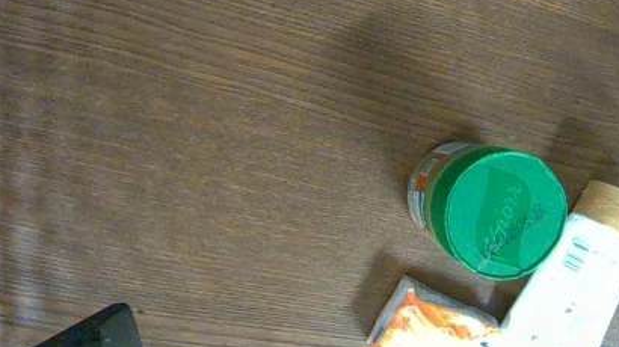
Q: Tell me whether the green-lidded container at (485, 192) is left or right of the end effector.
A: Right
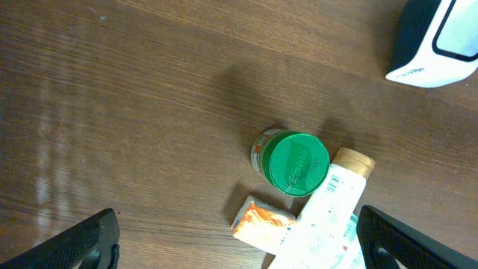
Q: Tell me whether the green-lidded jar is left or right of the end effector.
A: Right
